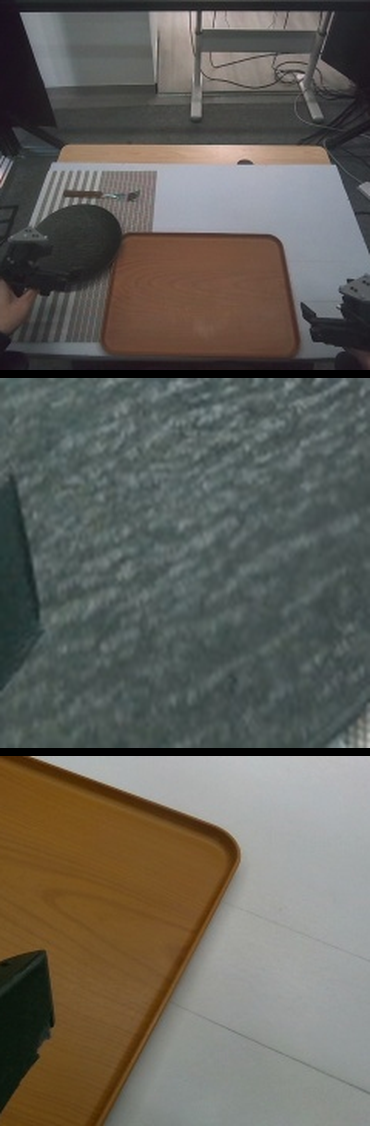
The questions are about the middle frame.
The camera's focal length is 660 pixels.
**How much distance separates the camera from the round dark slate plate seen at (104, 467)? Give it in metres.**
0.179 metres

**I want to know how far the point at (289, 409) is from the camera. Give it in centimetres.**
18.0 centimetres

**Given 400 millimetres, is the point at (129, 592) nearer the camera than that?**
yes

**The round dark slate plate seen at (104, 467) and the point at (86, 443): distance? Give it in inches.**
0.3 inches

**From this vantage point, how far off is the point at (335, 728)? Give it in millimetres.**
141 millimetres

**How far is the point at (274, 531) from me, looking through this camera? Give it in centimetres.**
16.7 centimetres

